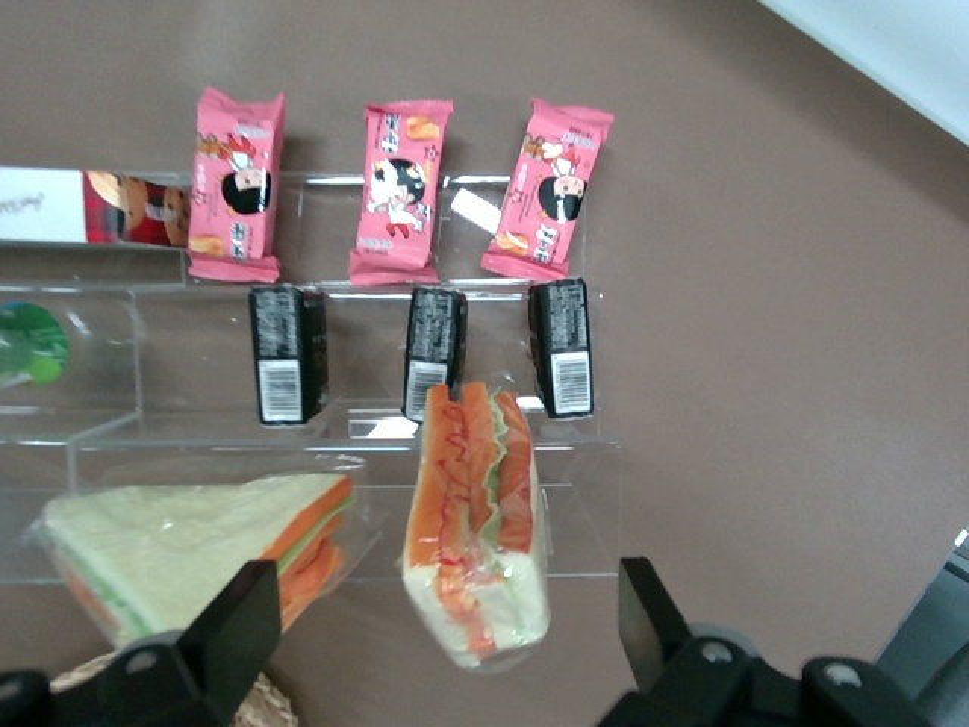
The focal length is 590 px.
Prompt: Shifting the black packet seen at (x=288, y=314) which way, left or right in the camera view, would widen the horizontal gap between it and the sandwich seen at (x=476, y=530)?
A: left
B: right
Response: A

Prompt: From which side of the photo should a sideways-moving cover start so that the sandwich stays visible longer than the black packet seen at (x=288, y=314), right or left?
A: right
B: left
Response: B

